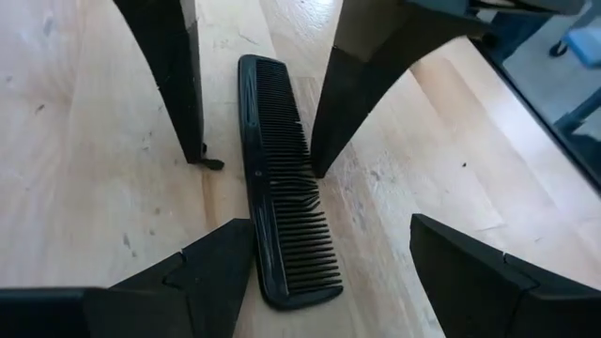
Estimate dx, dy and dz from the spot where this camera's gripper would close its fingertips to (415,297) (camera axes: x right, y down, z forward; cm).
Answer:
(3.3, 2.8, 0.5)

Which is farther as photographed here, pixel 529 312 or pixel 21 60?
pixel 21 60

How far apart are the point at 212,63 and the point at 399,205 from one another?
0.358ft

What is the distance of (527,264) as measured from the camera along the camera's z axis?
69mm

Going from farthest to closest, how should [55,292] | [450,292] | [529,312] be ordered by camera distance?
[450,292] > [529,312] > [55,292]

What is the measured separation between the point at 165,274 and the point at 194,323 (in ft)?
0.038

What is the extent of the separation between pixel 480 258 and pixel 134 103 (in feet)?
0.425

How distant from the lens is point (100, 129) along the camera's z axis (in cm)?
11.2

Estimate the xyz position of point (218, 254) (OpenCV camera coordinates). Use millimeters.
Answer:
(-21, 20, 75)

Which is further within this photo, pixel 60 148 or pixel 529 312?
pixel 60 148

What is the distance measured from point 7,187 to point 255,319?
3.55 inches

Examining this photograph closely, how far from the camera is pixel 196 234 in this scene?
0.104 metres

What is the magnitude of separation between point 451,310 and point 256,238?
62mm

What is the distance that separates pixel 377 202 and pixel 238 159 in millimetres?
62

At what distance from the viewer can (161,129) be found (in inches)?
4.71

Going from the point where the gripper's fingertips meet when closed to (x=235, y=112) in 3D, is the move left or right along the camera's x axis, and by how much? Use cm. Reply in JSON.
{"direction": "left", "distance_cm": 4.0}

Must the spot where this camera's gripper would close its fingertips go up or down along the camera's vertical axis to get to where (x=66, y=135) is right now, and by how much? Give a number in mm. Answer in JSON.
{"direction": "up", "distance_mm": 32}

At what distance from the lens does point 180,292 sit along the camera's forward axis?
57 mm

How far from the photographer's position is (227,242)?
81 mm

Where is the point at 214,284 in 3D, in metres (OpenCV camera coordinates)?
(-0.021, 0.026, 0.071)

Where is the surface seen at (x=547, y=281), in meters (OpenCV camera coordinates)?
(0.050, 0.022, 0.061)

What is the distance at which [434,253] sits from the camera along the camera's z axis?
0.293 feet

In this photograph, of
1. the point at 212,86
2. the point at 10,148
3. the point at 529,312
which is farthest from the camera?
the point at 212,86

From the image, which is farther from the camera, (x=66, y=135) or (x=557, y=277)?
(x=66, y=135)

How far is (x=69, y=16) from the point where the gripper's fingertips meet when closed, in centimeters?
14.9

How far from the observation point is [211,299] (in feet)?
0.229

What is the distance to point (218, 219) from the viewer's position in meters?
0.109
